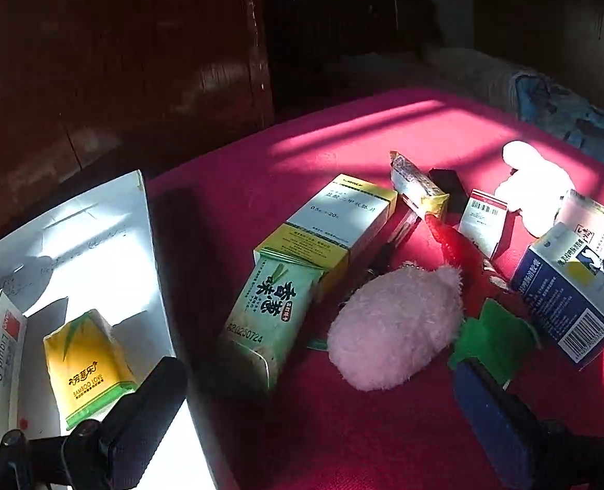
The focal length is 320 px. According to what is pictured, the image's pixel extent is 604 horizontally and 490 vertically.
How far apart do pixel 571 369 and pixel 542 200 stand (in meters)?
0.143

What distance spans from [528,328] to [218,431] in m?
0.168

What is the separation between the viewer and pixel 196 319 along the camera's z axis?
0.201 meters

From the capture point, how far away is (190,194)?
314 mm

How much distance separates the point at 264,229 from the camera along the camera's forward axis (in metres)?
0.262

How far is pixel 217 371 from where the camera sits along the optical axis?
17.2 cm

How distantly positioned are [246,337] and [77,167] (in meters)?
0.287

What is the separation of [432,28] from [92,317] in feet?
9.625

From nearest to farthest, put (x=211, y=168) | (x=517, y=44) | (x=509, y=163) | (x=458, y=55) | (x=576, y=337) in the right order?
(x=576, y=337) → (x=509, y=163) → (x=211, y=168) → (x=458, y=55) → (x=517, y=44)

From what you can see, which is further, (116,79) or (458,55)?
(458,55)

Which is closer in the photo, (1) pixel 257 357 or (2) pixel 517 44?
(1) pixel 257 357

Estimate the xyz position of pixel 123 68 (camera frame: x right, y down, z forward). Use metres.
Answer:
(-0.193, -0.191, 0.264)

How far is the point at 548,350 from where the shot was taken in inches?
5.96

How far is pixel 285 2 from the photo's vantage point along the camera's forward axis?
1355mm

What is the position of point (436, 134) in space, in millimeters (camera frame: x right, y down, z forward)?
(175, -148, 377)

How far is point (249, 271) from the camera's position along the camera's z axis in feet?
0.753

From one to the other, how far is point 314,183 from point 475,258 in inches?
6.87

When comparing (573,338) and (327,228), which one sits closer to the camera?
(573,338)

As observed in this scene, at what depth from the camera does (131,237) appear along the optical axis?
27.2cm

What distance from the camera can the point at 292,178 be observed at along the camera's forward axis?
0.317 metres

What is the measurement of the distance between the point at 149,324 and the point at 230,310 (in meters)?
0.060

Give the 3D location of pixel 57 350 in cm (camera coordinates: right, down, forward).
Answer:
(-15.6, 6.3, 14.9)

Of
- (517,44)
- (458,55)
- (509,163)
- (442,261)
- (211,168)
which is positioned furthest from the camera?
(517,44)
